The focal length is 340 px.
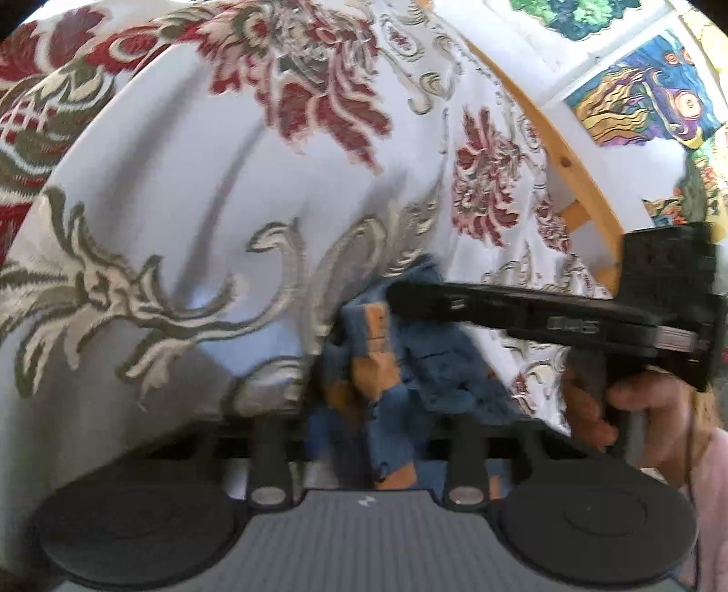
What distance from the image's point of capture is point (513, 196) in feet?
1.274

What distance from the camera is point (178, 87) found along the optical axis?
2.64 inches

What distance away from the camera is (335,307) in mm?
138

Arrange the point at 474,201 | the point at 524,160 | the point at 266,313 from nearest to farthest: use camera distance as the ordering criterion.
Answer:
the point at 266,313 < the point at 474,201 < the point at 524,160

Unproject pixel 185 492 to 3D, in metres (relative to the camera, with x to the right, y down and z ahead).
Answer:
(-0.036, 0.036, 0.054)

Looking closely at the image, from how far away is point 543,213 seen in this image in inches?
20.00

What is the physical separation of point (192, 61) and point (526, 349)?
0.389m

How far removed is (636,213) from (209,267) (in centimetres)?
85.1

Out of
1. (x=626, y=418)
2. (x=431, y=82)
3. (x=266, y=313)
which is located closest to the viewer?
(x=266, y=313)

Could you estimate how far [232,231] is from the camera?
9.3 centimetres

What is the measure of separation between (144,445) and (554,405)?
0.448 meters

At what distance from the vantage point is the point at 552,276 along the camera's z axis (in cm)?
47.6

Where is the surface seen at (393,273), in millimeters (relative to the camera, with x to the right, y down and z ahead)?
(15, -23, 191)

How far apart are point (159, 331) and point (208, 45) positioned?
0.295 feet

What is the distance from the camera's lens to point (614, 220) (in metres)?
0.553

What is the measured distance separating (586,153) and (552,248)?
0.891ft

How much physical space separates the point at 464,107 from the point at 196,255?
330mm

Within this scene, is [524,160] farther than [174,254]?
Yes

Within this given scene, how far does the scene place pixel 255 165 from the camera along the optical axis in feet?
0.324

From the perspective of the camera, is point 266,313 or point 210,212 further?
point 266,313

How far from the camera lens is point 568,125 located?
1.696ft

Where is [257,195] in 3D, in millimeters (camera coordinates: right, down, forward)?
(-36, -39, 100)

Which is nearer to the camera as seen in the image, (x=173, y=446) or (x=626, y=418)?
(x=173, y=446)
